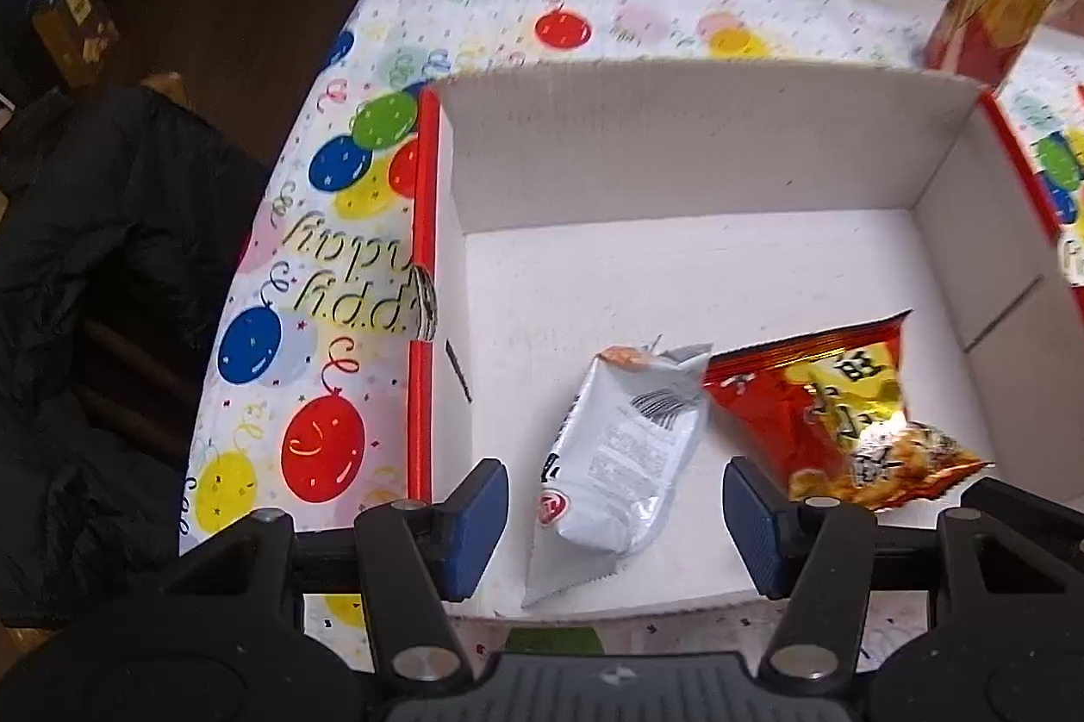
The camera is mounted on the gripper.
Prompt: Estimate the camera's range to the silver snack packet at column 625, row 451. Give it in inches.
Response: 10.4 in, roughly.

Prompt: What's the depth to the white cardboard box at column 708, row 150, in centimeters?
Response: 31.1 cm or so.

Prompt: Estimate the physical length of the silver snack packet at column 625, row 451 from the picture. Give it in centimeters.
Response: I'd guess 10.8 cm.

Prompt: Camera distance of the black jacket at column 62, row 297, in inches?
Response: 12.5 in, roughly.

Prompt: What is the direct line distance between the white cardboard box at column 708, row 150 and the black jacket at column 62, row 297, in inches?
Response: Straight line: 16.7 in.

